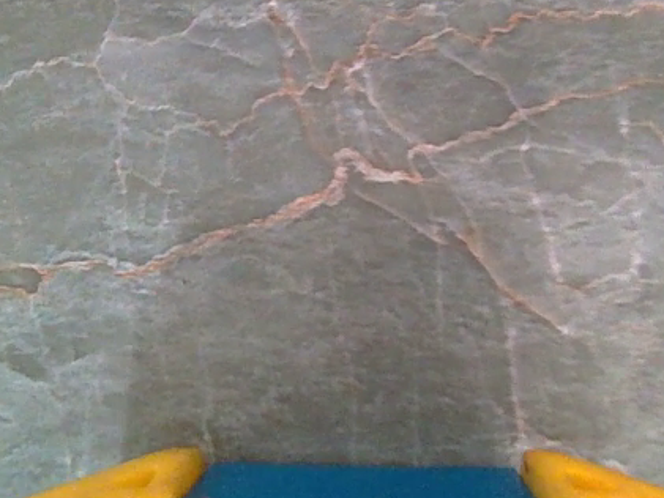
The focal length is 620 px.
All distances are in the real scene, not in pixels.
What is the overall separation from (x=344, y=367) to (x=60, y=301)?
0.159 feet

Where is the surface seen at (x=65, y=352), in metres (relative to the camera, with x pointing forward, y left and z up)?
(0.104, 0.044, -0.017)

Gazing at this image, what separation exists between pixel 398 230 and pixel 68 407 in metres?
0.062

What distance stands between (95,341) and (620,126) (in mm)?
93

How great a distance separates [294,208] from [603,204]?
50mm

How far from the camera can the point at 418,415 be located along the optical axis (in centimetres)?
9.8

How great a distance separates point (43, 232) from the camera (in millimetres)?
106

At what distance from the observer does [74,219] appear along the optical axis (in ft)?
0.345

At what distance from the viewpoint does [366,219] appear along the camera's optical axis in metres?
0.101

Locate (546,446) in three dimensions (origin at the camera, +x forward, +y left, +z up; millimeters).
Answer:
(96, -34, -32)

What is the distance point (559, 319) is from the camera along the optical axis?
0.097 metres

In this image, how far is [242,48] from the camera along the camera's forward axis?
0.341 ft

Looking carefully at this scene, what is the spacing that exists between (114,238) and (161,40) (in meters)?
0.034

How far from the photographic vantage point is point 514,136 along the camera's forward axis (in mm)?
99

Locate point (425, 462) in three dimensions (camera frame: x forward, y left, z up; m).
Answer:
(0.098, -0.015, -0.034)

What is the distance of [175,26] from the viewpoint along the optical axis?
105 mm

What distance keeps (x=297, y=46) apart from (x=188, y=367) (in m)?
0.056

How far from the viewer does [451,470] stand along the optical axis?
93mm
